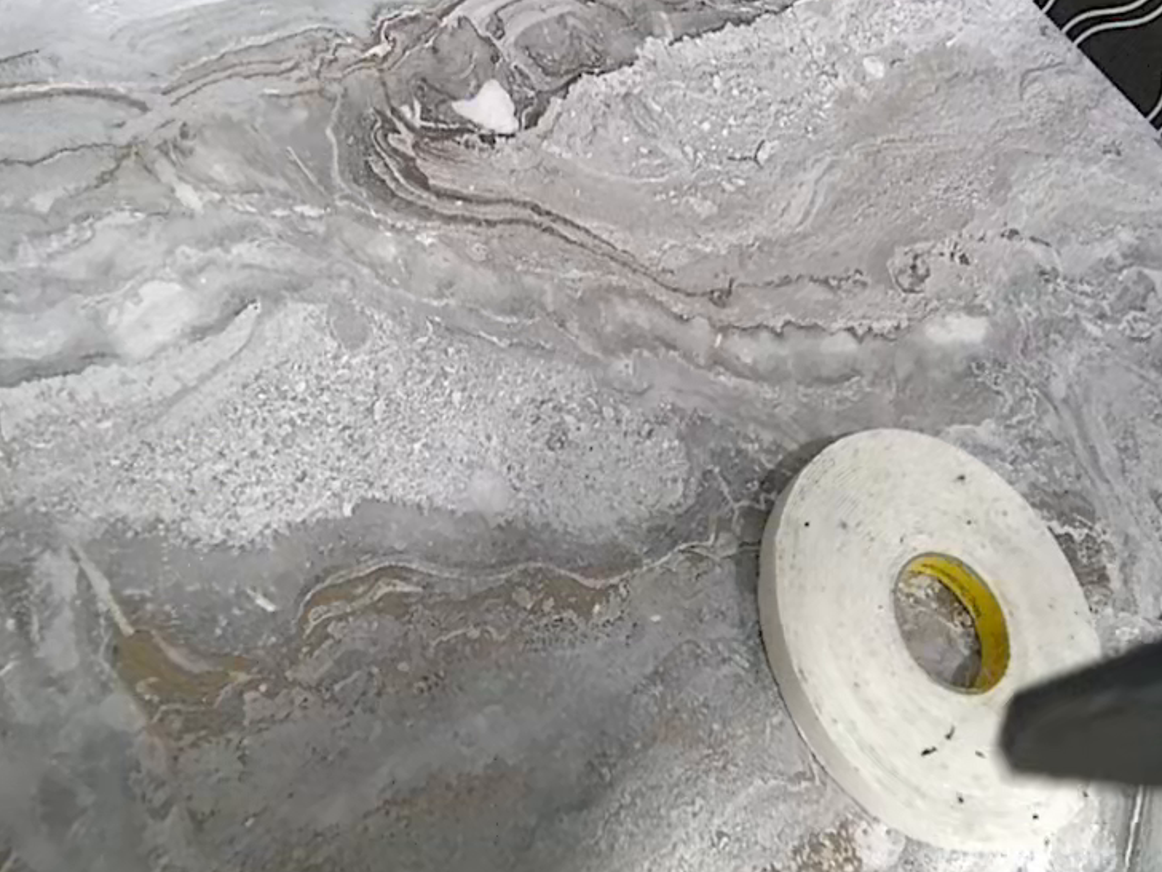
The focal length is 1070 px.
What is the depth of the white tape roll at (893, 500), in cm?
32.3
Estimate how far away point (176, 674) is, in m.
0.233
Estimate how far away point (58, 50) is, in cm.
28.0
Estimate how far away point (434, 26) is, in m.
0.337
